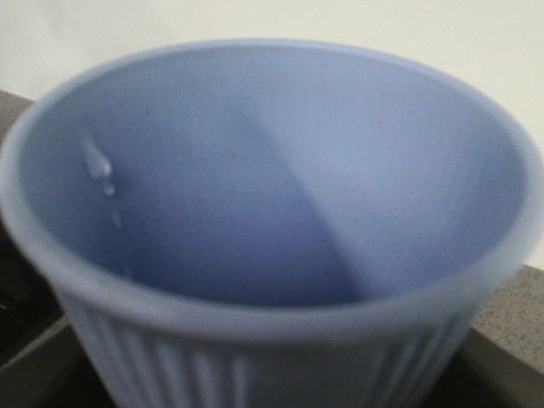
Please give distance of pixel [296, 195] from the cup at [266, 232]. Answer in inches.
Approximately 0.6 in
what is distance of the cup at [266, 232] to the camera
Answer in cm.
Approximately 13.2 cm
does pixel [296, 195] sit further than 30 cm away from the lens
No
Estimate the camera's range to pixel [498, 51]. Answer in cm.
Approximately 30.9 cm
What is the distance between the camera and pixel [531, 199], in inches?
Approximately 2.7 in
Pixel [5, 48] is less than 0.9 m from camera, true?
Yes
